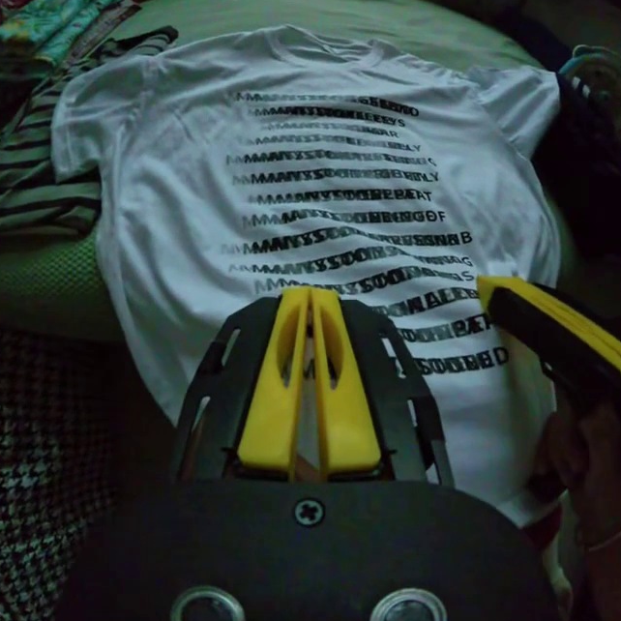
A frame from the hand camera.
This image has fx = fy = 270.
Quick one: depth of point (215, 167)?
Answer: Approximately 23 centimetres.
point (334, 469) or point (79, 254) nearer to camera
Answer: Point (334, 469).
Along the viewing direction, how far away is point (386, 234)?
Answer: Approximately 23 centimetres.
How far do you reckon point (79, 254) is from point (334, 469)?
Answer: Approximately 28 centimetres.
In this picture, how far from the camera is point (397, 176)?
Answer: Approximately 24 centimetres.
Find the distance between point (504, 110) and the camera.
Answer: Approximately 28 centimetres.
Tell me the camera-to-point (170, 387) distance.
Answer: Approximately 20 centimetres.
